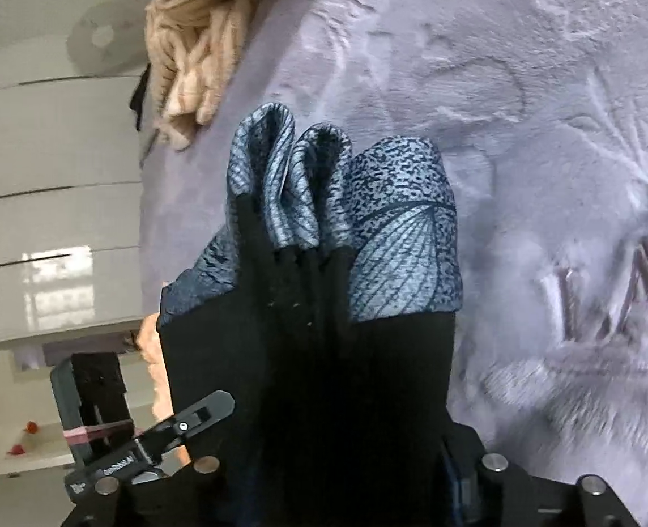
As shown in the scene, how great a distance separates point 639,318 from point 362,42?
0.526ft

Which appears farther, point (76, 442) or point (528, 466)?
point (76, 442)

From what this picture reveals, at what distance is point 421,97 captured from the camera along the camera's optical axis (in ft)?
0.408

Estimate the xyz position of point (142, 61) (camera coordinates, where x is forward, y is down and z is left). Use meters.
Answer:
(1.478, -1.121, 0.991)

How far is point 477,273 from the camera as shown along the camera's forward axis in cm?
11.8

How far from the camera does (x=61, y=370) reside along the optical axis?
19.7cm

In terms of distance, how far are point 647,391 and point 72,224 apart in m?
1.932

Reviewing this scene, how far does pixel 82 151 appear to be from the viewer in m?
1.421

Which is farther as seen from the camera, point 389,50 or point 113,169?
point 113,169

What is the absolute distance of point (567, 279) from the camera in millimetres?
87

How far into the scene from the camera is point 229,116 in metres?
0.313

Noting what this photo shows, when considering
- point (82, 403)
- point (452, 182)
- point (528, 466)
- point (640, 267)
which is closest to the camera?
point (640, 267)

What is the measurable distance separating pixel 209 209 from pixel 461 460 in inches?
13.85

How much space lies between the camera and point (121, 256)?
1.555 m

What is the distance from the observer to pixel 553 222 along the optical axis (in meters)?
0.090

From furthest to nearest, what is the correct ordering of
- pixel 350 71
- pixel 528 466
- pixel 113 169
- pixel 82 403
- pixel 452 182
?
pixel 113 169 > pixel 82 403 > pixel 350 71 > pixel 452 182 > pixel 528 466

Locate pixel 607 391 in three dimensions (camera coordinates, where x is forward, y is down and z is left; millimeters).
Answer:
(72, 34, -82)

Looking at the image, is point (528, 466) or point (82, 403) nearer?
point (528, 466)

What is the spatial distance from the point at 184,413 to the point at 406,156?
0.191 metres

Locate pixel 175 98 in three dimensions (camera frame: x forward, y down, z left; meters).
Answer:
(0.349, -0.195, 0.173)

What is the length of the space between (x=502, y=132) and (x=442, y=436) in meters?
0.097

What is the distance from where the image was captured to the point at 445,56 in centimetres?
10.9

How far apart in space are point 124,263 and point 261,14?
5.306 feet
